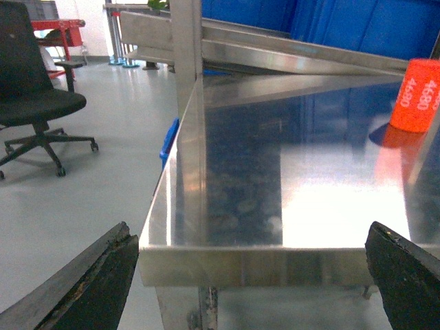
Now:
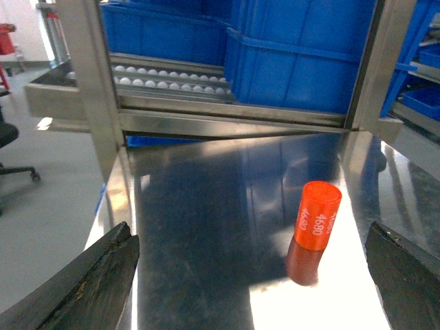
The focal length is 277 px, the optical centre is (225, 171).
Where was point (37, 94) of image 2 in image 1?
[130, 20]
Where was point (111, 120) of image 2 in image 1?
[194, 45]
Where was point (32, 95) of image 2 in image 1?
[125, 22]
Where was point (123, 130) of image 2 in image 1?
[203, 58]
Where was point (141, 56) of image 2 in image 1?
[210, 18]
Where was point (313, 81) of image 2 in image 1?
[392, 25]
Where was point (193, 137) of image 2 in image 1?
[267, 70]
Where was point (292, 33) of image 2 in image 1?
out of view
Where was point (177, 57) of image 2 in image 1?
[243, 22]
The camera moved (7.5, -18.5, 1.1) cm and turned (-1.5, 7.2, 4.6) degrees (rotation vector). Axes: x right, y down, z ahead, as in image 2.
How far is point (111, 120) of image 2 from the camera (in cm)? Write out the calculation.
Same point in image 1: (194, 45)
Lens distortion: small
With the camera's turn undone = (194, 45) rotated by (1.5, -7.2, -4.6) degrees = (147, 37)
Disparity in y = 37 - 120 = -83 px
Pixels from centre = 37 - 171 = -134 px
Depth = (focal length * move down - pixels from centre * move ahead) / disparity = (277 * (-18.5) - (-134) * 1.1) / (-83) = (-5124.5 - (-147.4)) / (-83) = -4977.1 / (-83) = 60.0 cm
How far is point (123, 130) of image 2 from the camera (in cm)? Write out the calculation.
Same point in image 1: (203, 58)
Lens distortion: small
With the camera's turn undone = (203, 58) rotated by (1.5, -7.2, -4.6) degrees = (157, 51)
Disparity in y = 51 - 130 = -79 px
Pixels from centre = 51 - 171 = -120 px
Depth = (focal length * move down - pixels from centre * move ahead) / disparity = (277 * (-18.5) - (-120) * 1.1) / (-79) = (-5124.5 - (-132)) / (-79) = -4992.5 / (-79) = 63.2 cm
